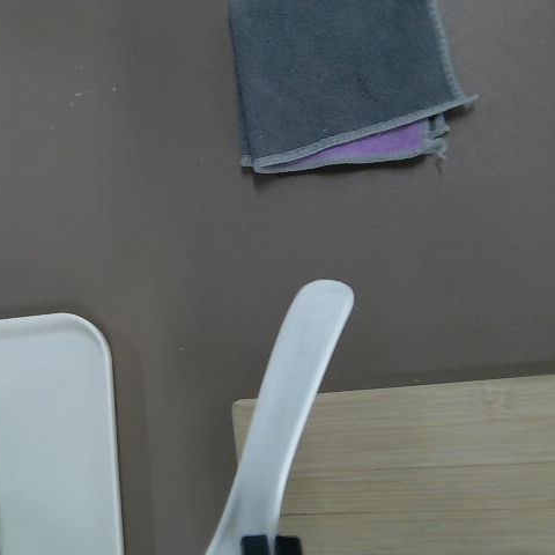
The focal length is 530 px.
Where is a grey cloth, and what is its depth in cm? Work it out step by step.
Location: (334, 72)
Opposite edges: (239, 87), (452, 69)
Size in the image = √((452 − 239)² + (87 − 69)²) = 214 px
Actual size ≈ 12.8 cm
Depth = focal length × actual size ÷ size in the image = 530 × 12.8 ÷ 214 = 31.7 cm
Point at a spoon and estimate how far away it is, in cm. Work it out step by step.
Location: (319, 311)
Opposite edges: (254, 412), (302, 428)
Size in the image = √((302 − 254)² + (428 − 412)²) = 51 px
Actual size ≈ 1.6 cm
Depth = focal length × actual size ÷ size in the image = 530 × 1.6 ÷ 51 = 16.6 cm
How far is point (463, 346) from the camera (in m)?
0.30
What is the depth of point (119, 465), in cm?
34.4
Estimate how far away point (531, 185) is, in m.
0.30
